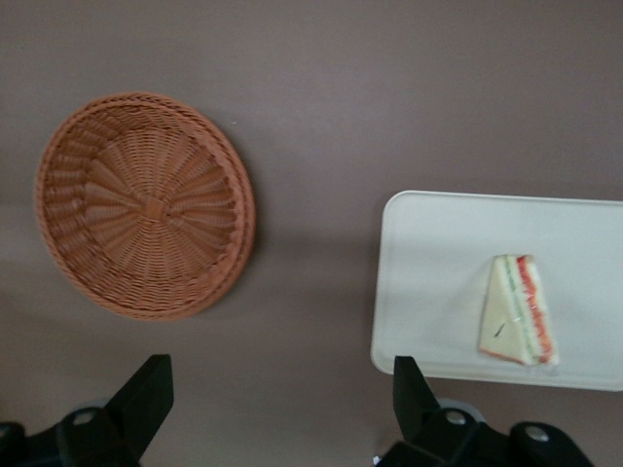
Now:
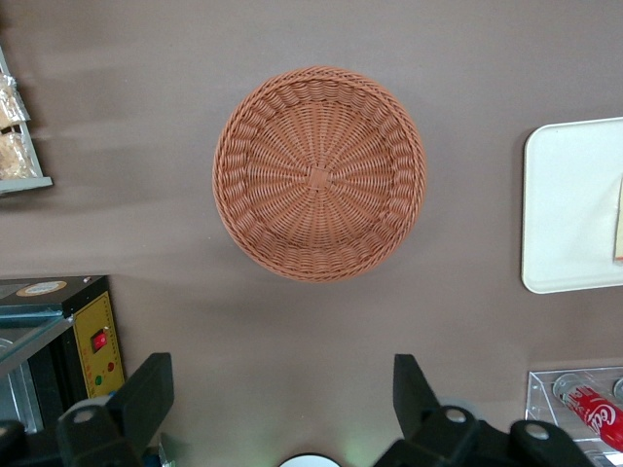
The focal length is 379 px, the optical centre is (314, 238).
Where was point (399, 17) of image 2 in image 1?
[258, 52]
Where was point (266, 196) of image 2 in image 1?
[102, 218]
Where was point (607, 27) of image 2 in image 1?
[483, 96]
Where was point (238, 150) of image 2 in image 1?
[70, 166]
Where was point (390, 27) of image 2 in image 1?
[248, 61]
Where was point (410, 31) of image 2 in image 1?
[269, 68]
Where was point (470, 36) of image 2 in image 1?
[334, 82]
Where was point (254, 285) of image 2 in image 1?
[89, 308]
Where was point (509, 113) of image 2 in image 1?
[371, 171]
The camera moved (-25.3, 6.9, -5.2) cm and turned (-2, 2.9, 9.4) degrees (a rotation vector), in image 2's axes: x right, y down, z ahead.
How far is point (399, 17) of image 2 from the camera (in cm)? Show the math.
Same point in image 1: (258, 52)
Lens distortion: small
Corrected for the turn = (258, 52) rotated by (2, -2.9, -9.4) degrees = (205, 47)
Shift in x = 205 - 399 = -194 px
Pixels from centre = 205 - 314 = -109 px
Depth = (focal length · move right - pixels from centre · move ahead) / shift = (379 · (-25.3) - (-109) · (-5.2)) / (-194) = (-9588.7 - 566.8) / (-194) = -10155.5 / (-194) = 52.3 cm
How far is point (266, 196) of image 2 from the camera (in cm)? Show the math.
Same point in image 1: (102, 218)
Lens distortion: small
Corrected for the turn = (102, 218) rotated by (2, -2.9, -9.4) degrees = (74, 242)
Shift in x = 74 - 266 = -192 px
Pixels from centre = 74 - 314 = -240 px
Depth = (focal length · move right - pixels from centre · move ahead) / shift = (379 · (-25.3) - (-240) · (-5.2)) / (-192) = (-9588.7 - 1248) / (-192) = -10836.7 / (-192) = 56.4 cm
